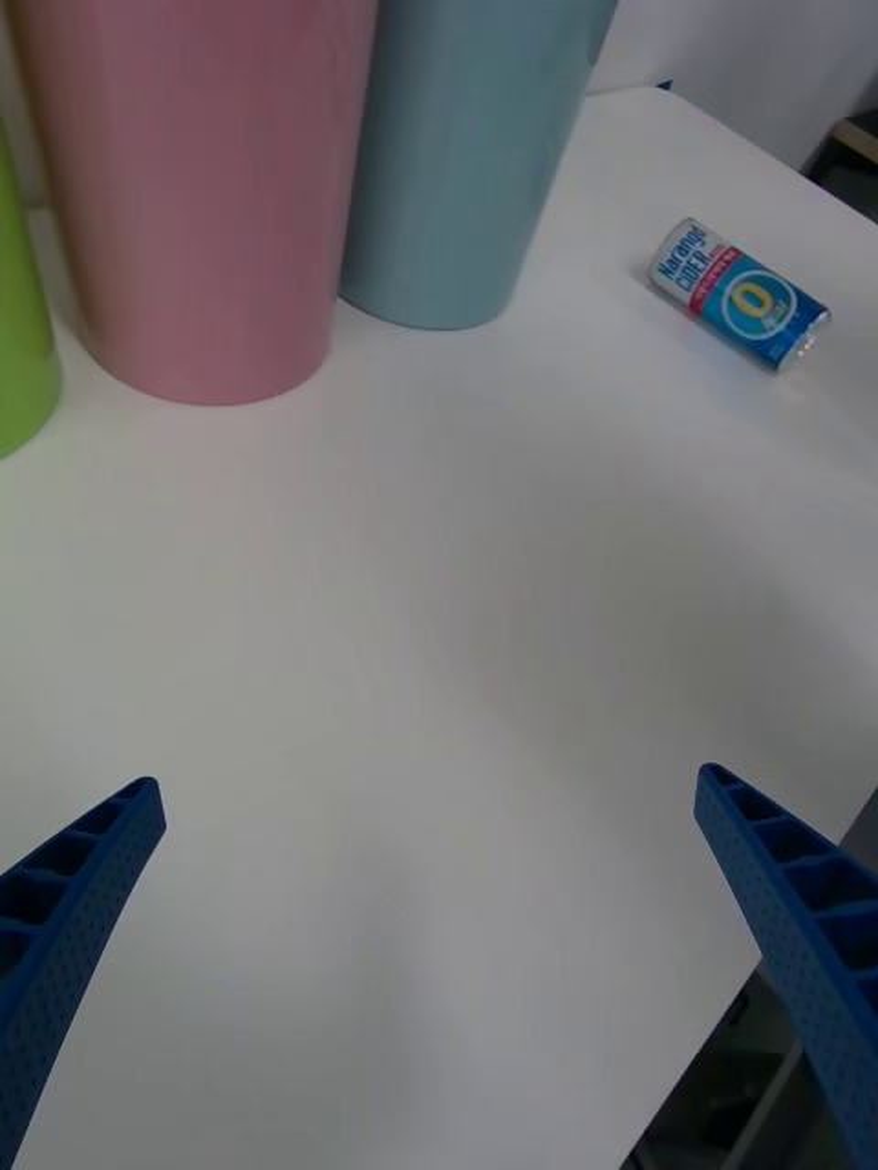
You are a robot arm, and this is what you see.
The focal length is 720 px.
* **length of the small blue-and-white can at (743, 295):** 13.0 cm
